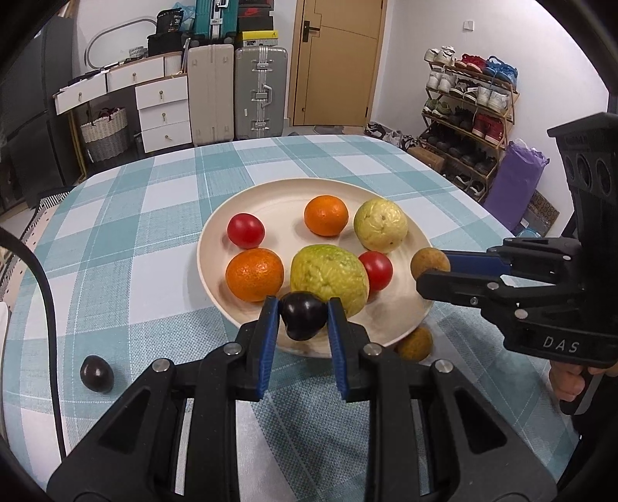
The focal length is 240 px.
- Estimate the distance between the camera and the green guava seen at x=328, y=280. (in inches) Leave out the unit.
= 5.9
- Between the dark plum seen at x=302, y=315 and the table seen at x=116, y=231, what's the distance (inches)? Leave out the unit.
= 10.6
- Estimate depth: the big orange seen at x=254, y=273. (in inches) Leave out the unit.
= 6.4
- Checking: how far is pixel x=325, y=249 from my camera right now (inches)? Leave out the unit.
= 6.5
- please estimate depth for pixel x=208, y=97
(in inches) Leave out the unit.
= 52.9
- What's nearer the camera in this picture, the table seen at x=116, y=231 or the dark plum seen at x=302, y=315?
= dark plum
